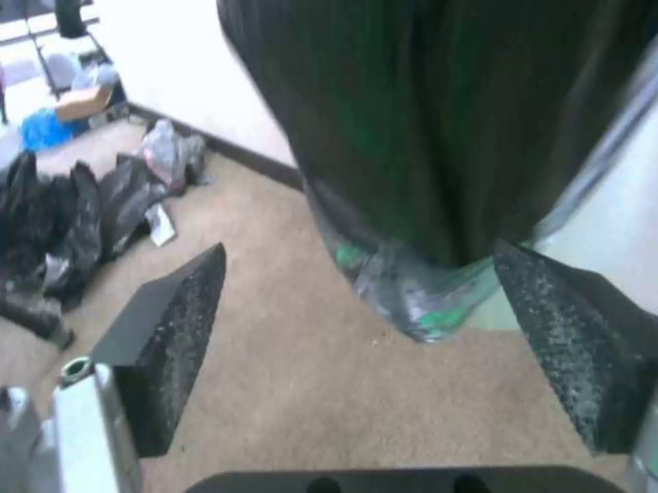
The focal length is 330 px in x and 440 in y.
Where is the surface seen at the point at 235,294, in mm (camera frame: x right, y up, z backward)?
(-204, -78, -711)

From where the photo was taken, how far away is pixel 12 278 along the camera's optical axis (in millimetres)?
760

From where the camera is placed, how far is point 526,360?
53.5cm

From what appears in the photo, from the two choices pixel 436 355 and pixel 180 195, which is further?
pixel 180 195

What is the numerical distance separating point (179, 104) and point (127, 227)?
23.00 inches

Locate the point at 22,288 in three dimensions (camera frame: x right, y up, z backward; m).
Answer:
(-0.700, -0.072, -0.747)

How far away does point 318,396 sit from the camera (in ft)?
1.753

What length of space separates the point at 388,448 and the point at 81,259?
75.2cm

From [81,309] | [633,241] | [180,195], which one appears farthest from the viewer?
[180,195]

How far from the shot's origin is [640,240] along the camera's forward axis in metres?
0.466

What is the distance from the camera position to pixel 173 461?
19.34 inches

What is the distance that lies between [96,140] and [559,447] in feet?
5.889

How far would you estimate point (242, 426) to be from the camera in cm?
51.6

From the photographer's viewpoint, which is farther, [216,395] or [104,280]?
[104,280]

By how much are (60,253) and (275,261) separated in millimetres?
519

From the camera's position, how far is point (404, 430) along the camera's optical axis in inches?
19.07

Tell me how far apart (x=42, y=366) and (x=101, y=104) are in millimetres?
1292

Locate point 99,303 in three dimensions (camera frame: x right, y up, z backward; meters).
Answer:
(-0.516, -0.096, -0.736)

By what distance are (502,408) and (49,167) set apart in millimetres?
1702

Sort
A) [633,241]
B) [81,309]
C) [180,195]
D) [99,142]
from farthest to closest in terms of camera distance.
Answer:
[99,142] > [180,195] > [81,309] > [633,241]

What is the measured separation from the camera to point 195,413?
0.538 metres

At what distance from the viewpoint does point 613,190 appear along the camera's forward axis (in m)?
0.463

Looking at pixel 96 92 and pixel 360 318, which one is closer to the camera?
pixel 360 318
